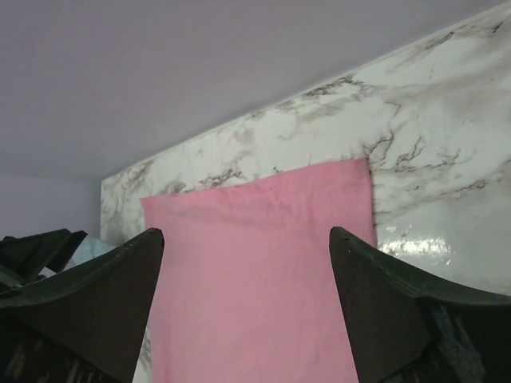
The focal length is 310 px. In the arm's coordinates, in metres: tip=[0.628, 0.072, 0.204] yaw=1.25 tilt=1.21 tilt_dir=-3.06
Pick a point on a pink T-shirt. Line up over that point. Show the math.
Pink T-shirt: pixel (245, 311)
Going straight down, the gripper lands at: (401, 237)
Gap right in the picture ≈ -0.211 m
Gap up in the picture ≈ -0.089 m
Picture right, in the arm's axes = (cos(yaw), sin(yaw)) = (cos(1.25), sin(1.25)) = (0.315, 0.949)
Picture up, in the arm's axes = (-sin(yaw), cos(yaw)) = (-0.949, 0.315)
Move = gap right × picture right + gap up × picture up = -0.211 × (0.315, 0.949) + (-0.089) × (-0.949, 0.315) = (0.018, -0.228) m
New position = tip + move = (0.628, 0.072) + (0.018, -0.228) = (0.646, -0.156) m
Distance to move = √(0.018² + (-0.228)²) = 0.229 m
Lined up already (within 0.02 m)? 0.229 ≥ 0.02, so no
